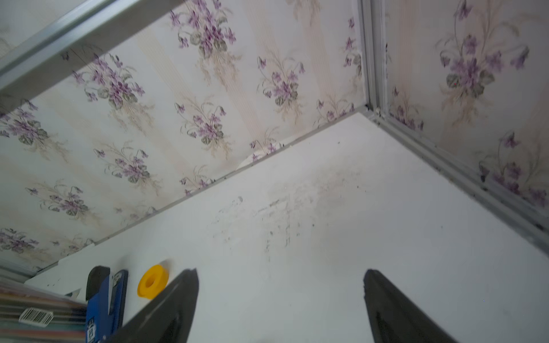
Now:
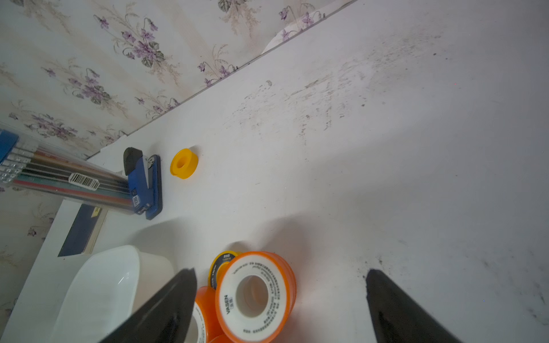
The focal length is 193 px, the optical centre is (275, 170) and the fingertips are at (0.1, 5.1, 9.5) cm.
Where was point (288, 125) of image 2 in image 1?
[255, 240]
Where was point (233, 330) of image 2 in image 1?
out of view
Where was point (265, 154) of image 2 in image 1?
[234, 271]
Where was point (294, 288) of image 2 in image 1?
out of view
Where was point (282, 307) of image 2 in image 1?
out of view
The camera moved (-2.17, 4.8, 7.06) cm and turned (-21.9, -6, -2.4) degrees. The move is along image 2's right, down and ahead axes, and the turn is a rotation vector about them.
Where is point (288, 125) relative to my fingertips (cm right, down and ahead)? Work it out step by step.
In image 1: (255, 240)
Lens distortion: small, but non-square pixels can throw off triangulation
Estimated depth ≈ 31.8 cm
Right of the camera ≈ 2.1 cm
Down from the camera ≈ -6.9 cm
From the fingertips = (right, down, depth) - fingertips = (2.1, -6.9, 31.8) - (0.1, 5.1, 9.5) = (2.0, -12.0, 22.3) cm
Between the fingers? no
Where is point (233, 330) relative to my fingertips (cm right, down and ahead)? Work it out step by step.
In image 1: out of view, so can't triangulate
Estimated depth ≈ 17.3 cm
Right of the camera ≈ -3.9 cm
Down from the camera ≈ 13.5 cm
From the fingertips = (right, down, depth) - fingertips = (-3.9, 13.5, 17.3) - (0.1, 5.1, 9.5) = (-4.0, 8.4, 7.8) cm
Between the fingers? no
